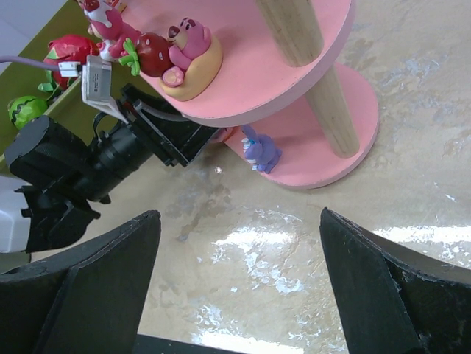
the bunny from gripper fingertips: 0.173 m
